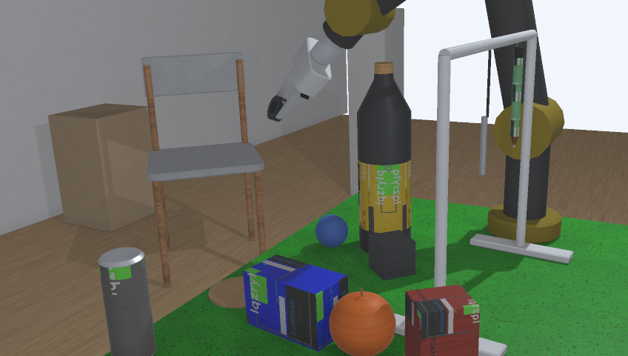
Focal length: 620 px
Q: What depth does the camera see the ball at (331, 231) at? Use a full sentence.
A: Seen from the camera, the ball at (331, 231) lies at a depth of 1.043 m.
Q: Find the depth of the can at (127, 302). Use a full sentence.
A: The distance from the camera to the can at (127, 302) comes out to 0.722 m.
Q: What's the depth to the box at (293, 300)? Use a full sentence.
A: Along the camera's viewing axis, the box at (293, 300) is 0.765 m out.
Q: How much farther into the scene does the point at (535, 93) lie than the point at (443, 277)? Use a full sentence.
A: Measured from the camera, the point at (535, 93) sits behind the point at (443, 277) by 0.268 m.
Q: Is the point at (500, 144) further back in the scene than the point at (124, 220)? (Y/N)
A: N
